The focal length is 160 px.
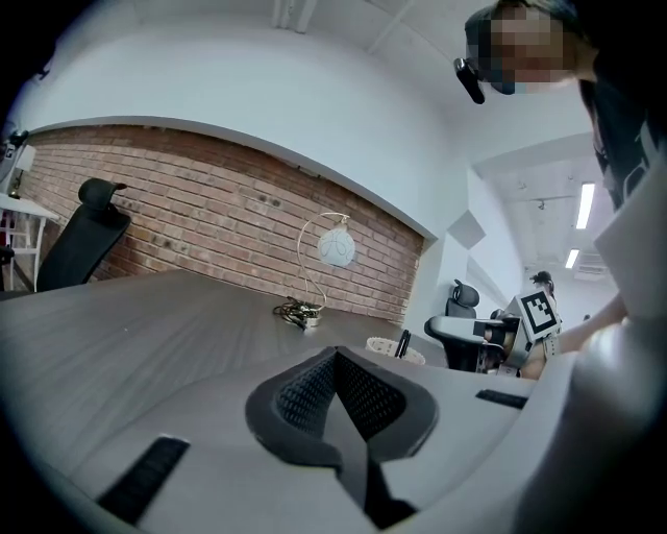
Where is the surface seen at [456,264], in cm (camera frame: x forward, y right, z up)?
(105.6, 96.9, 1.6)

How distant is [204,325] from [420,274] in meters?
1.253

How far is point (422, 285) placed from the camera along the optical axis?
1.059 meters

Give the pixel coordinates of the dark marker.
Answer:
(401, 341)

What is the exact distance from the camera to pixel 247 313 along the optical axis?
428mm

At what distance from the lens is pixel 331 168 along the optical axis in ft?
2.319

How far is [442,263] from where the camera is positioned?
0.976 m

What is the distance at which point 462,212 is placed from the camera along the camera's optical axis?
34.86 inches

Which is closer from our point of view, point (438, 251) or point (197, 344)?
point (197, 344)

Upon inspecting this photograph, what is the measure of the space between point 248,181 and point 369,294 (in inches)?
37.03

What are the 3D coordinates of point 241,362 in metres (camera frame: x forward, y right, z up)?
(0.219, -0.156, -0.162)

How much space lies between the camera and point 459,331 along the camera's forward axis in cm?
16.8

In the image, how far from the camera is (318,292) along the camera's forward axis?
0.844m

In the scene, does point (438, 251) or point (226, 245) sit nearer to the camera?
point (226, 245)

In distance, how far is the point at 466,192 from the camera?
0.869 meters

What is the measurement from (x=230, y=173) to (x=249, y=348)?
812 mm

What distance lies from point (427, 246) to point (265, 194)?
1.157 m

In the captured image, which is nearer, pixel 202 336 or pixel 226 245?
pixel 202 336
